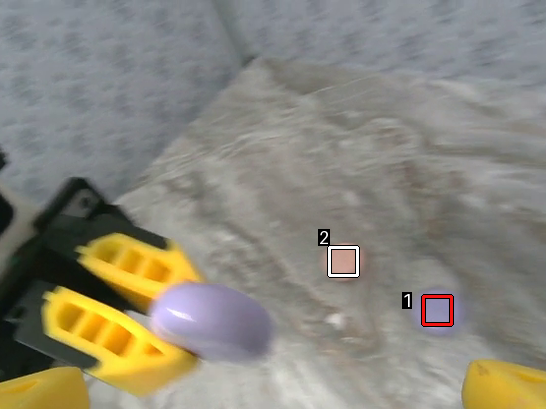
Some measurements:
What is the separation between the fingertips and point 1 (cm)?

34.2 cm.

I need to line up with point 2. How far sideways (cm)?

Right: 8.8 cm.

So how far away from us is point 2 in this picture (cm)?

46.4 cm.

